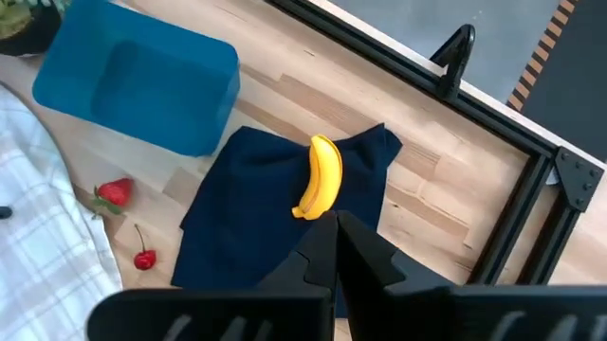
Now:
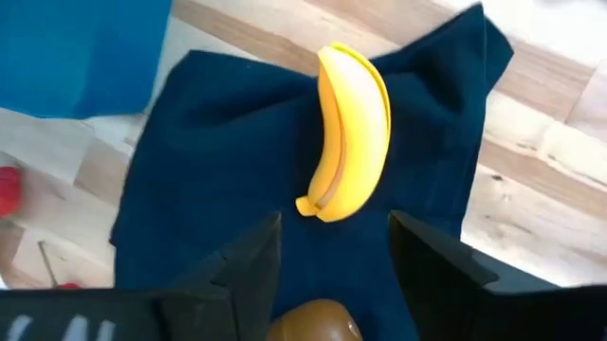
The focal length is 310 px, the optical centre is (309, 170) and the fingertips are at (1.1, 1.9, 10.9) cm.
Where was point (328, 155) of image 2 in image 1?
[311, 185]
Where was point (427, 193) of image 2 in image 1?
[359, 209]
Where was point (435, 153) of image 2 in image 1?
[363, 189]
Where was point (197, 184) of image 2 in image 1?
[239, 197]
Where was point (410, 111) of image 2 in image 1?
[352, 168]
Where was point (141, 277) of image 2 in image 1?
[198, 249]
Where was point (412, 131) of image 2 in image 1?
[352, 177]
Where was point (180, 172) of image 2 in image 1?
[231, 190]
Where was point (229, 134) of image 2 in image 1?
[263, 172]
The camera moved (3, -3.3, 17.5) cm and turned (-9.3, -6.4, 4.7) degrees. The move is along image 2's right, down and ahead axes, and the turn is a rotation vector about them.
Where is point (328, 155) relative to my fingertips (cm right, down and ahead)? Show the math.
Same point in image 1: (311, 185)
Lens distortion: small
Without the rotation = (311, 185) rotated by (9.3, 6.4, -4.7) degrees = (345, 133)
Disparity in y = 133 − 155 = -22 px
Pixels from centre = 133 − 170 = -37 px
Depth = (focal length × move down − pixels from centre × move ahead) ÷ disparity = (310 × (-3.3) − (-37) × 17.5) ÷ (-22) = (-1023 − (-647.5)) ÷ (-22) = -375.5 ÷ (-22) = 17.1 cm
Right of the camera = (x − centre x) × depth ÷ focal length = (328 − 309) × 17.1 ÷ 310 = 1.0 cm
Down from the camera = (y − centre y) × depth ÷ focal length = (155 − 170) × 17.1 ÷ 310 = -0.8 cm
Offset = (right, down, depth) − fingertips = (1.0, -0.8, 17.1) − (1.1, 1.9, 10.9) = (-0.1, -2.7, 6.2) cm
Between the fingers? no
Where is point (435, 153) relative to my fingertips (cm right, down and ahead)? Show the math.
Same point in image 1: (363, 189)
Lens distortion: small
Without the rotation = (363, 189) rotated by (9.3, 6.4, -4.7) degrees = (399, 132)
Disparity in x = 399 − 435 = -36 px
Pixels from centre = 399 − 309 = 90 px
Depth = (focal length × move right − pixels from centre × move ahead) ÷ disparity = (310 × 3 − 90 × 17.5) ÷ (-36) = (930 − 1575) ÷ (-36) = -645 ÷ (-36) = 17.9 cm
Right of the camera = (x − centre x) × depth ÷ focal length = (435 − 309) × 17.9 ÷ 310 = 7.3 cm
Down from the camera = (y − centre y) × depth ÷ focal length = (153 − 170) × 17.9 ÷ 310 = -1.0 cm
Offset = (right, down, depth) − fingertips = (7.3, -1.0, 17.9) − (1.1, 1.9, 10.9) = (6.2, -2.9, 7.0) cm
Between the fingers? no
